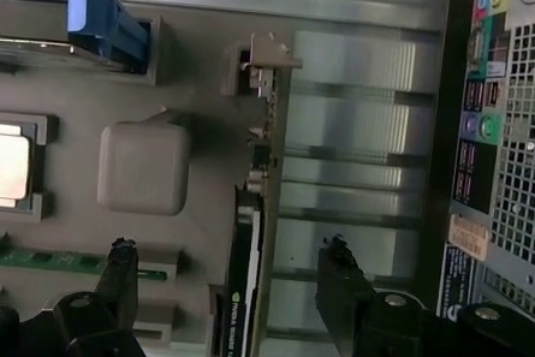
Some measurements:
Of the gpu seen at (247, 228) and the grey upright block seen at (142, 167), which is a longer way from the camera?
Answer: Probably the gpu.
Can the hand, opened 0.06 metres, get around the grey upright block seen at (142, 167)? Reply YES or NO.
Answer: YES
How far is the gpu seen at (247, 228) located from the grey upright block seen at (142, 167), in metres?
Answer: Looks like 0.085 metres.
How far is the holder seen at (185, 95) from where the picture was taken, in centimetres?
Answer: It's about 29.3 centimetres away.
